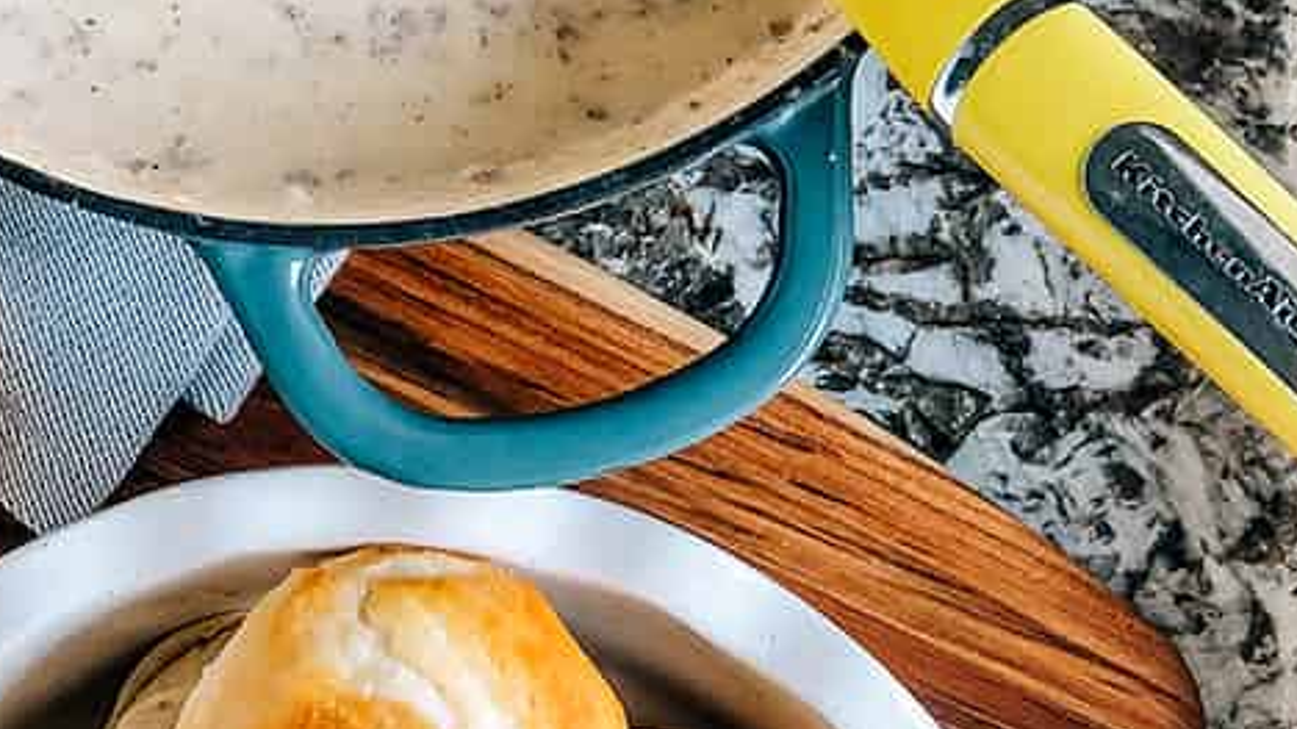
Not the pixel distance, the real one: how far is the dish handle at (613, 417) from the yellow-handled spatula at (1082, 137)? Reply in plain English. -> approx 11.3 cm
